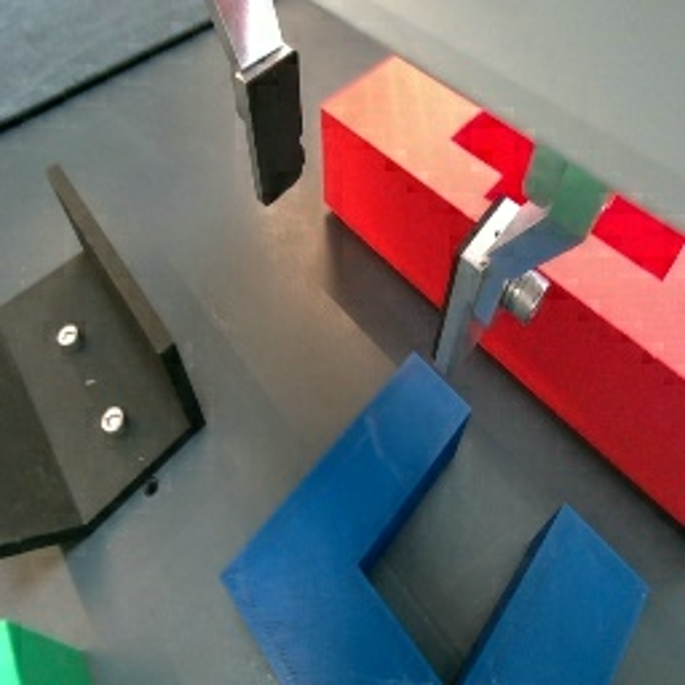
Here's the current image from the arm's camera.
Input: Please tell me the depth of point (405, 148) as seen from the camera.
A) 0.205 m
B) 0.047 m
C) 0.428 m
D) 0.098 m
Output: A) 0.205 m
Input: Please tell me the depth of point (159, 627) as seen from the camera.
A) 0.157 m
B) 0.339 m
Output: A) 0.157 m
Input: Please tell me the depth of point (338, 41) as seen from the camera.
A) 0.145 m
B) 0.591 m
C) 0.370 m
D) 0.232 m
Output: C) 0.370 m
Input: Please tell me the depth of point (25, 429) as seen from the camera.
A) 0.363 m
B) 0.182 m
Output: B) 0.182 m
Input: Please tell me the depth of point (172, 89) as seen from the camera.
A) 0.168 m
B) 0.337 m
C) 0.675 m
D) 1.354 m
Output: B) 0.337 m
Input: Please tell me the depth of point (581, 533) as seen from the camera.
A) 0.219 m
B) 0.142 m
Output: B) 0.142 m
